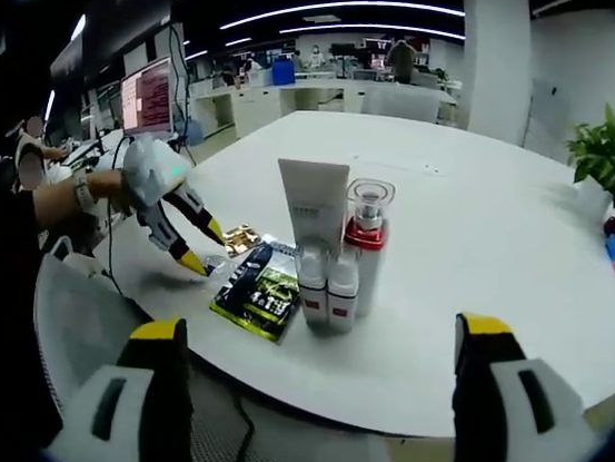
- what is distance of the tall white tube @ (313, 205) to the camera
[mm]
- 200 millimeters
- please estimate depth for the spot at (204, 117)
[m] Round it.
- 3.18 meters
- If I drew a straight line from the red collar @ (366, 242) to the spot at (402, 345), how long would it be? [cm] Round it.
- 14 centimeters
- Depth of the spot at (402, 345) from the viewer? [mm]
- 232 millimeters
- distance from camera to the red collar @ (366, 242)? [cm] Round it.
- 19 centimeters
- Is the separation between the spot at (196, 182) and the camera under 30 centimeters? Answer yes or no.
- no
